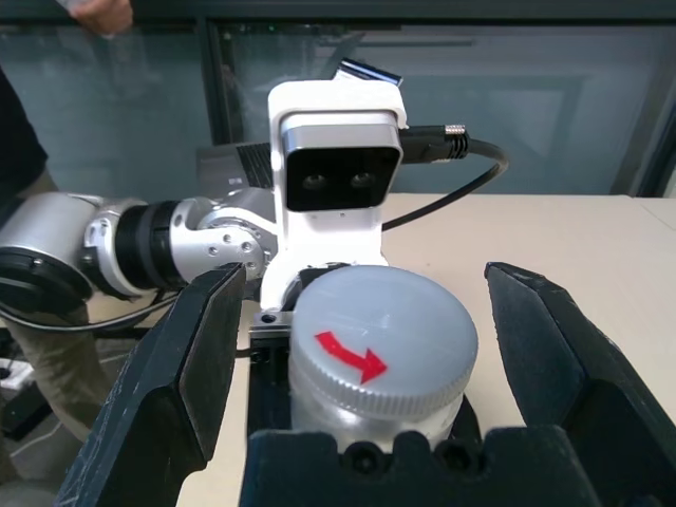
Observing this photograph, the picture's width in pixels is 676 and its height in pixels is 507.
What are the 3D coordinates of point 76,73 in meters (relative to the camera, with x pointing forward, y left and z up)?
(0.931, 0.573, 0.408)

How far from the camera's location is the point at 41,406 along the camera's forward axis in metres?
0.966

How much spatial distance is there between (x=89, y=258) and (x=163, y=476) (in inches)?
9.67

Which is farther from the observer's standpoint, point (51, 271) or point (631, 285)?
point (631, 285)

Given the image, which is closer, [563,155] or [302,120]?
[302,120]

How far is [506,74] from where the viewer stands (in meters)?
0.908

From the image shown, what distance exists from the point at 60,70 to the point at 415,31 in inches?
31.19

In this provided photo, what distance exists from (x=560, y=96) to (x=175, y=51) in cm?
86.6

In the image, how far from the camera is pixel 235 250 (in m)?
0.261

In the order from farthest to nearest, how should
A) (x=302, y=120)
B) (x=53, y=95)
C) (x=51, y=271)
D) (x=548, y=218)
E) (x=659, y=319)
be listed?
(x=53, y=95), (x=548, y=218), (x=659, y=319), (x=51, y=271), (x=302, y=120)

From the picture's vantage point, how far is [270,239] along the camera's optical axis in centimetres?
26.3

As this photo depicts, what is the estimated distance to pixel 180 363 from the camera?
79 mm

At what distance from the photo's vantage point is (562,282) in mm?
500

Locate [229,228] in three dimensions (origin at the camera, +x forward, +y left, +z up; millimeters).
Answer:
(262, 63, 15)

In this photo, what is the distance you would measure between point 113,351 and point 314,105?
1.161 m

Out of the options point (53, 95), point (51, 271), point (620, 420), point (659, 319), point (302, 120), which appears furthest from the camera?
point (53, 95)

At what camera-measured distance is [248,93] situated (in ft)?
3.069

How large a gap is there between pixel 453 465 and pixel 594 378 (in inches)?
1.38

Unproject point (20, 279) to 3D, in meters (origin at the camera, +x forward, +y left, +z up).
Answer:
(0.265, 0.199, -0.017)

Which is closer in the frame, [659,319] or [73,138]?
[659,319]

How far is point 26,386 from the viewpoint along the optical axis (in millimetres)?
1016

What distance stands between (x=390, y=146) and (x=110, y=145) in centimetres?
103.9

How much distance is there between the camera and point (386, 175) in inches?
7.71
